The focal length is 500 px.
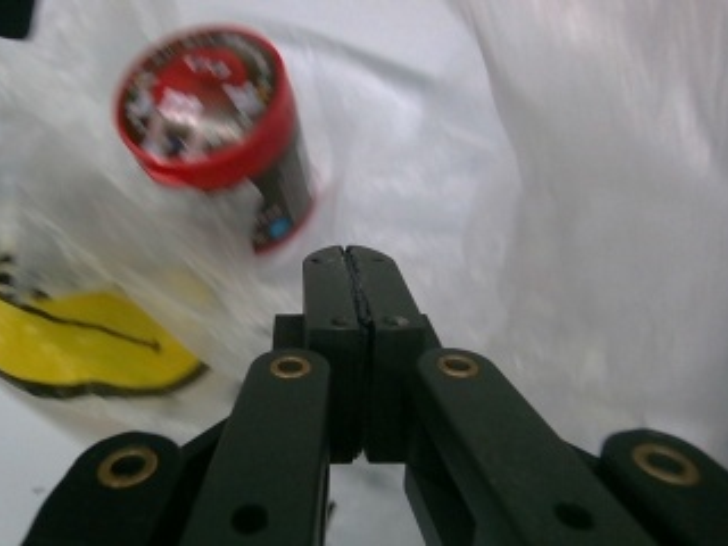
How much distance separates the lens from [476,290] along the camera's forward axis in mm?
210

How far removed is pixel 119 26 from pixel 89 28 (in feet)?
0.067

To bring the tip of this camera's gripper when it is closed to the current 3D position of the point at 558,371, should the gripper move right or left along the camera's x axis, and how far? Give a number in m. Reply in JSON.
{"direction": "right", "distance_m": 0.076}

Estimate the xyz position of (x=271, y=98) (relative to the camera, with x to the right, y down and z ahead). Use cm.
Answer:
(-3.1, -5.8, 16.2)

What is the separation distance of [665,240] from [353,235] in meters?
0.128

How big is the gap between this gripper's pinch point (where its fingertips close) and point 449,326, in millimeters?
100

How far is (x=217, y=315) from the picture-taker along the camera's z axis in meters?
0.210

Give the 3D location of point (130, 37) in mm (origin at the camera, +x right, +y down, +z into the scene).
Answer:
(-142, -144, 287)

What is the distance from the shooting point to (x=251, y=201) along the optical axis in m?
0.184

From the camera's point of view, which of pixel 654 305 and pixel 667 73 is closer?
pixel 654 305

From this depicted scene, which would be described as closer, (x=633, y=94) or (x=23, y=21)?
(x=23, y=21)

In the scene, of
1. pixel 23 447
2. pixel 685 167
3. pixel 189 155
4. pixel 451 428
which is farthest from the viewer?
pixel 685 167

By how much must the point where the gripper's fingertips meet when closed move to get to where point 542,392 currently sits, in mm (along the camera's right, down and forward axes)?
(69, 37, 81)

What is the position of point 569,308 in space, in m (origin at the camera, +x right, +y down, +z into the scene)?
(0.081, 0.014, 0.206)

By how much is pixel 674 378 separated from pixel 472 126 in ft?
0.449

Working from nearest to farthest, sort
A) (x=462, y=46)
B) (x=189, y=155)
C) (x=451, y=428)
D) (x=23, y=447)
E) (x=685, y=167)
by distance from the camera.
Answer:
(x=451, y=428) < (x=189, y=155) < (x=23, y=447) < (x=685, y=167) < (x=462, y=46)

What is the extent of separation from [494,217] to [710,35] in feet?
0.462

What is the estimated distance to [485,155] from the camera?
238 mm

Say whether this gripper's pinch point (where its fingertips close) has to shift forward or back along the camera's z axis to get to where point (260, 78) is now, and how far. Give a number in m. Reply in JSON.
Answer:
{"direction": "forward", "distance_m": 0.052}

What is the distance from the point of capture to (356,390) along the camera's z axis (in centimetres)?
8.1

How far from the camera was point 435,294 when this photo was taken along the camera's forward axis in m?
0.211

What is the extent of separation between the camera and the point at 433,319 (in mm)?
207

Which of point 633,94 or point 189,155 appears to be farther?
point 633,94

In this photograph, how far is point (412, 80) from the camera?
0.258m

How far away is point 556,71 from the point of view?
0.253 m

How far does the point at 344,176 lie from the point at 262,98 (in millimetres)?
81
